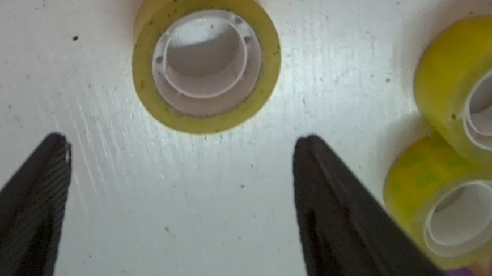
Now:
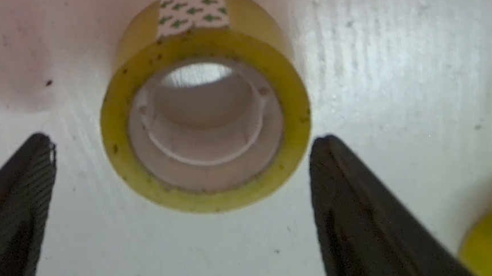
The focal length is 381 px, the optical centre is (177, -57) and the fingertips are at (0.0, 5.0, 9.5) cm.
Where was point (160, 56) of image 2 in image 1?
[176, 11]
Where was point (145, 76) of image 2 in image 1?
[165, 25]
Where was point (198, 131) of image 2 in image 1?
[198, 78]
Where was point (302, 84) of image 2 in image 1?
[274, 28]
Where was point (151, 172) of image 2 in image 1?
[167, 103]
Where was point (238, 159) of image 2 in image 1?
[230, 91]
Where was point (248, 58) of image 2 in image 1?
[237, 10]
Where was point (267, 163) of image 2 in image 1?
[251, 90]
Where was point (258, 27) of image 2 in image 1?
out of view
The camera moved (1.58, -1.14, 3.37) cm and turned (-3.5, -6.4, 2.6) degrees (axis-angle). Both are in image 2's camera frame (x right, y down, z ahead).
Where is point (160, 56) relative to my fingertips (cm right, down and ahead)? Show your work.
Same point in image 1: (176, 11)
Lens distortion: small
Corrected for the turn = (176, 11) rotated by (3.5, 6.4, -2.6) degrees = (221, -13)
Disparity in y = -13 − 56 = -69 px
Pixels from centre = -13 − (-57) = 44 px
Depth = (focal length × move down − pixels from centre × move ahead) / disparity = (381 × (-1.14) − 44 × 3.37) / (-69) = (-434.34 − 148.28) / (-69) = -582.62 / (-69) = 8.4 cm
Right of the camera = (x − centre x) × depth / focal length = (160 − 177) × 8.4 / 381 = -0.4 cm
Down from the camera = (y − centre y) × depth / focal length = (56 − (-57)) × 8.4 / 381 = 2.5 cm
From the fingertips = (right, down, depth) − fingertips = (-0.4, 2.5, 8.4) − (0.0, 5.0, 9.5) = (-0.4, -2.5, -1.1) cm
Is that point where the fingertips would close? no
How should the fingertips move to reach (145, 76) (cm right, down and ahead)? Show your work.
Same point in image 1: (165, 25)
Lens distortion: small
Corrected for the turn = (165, 25) rotated by (3.5, 6.4, -2.6) degrees = (211, 1)
Disparity in y = 1 − 76 = -75 px
Pixels from centre = 1 − (-57) = 58 px
Depth = (focal length × move down − pixels from centre × move ahead) / disparity = (381 × (-1.14) − 58 × 3.37) / (-75) = (-434.34 − 195.46) / (-75) = -629.8 / (-75) = 8.4 cm
Right of the camera ≈ -0.7 cm
Down from the camera ≈ 2.7 cm
From the fingertips = (right, down, depth) − fingertips = (-0.7, 2.7, 8.4) − (0.0, 5.0, 9.5) = (-0.7, -2.3, -1.1) cm
Is that point where the fingertips would close? no
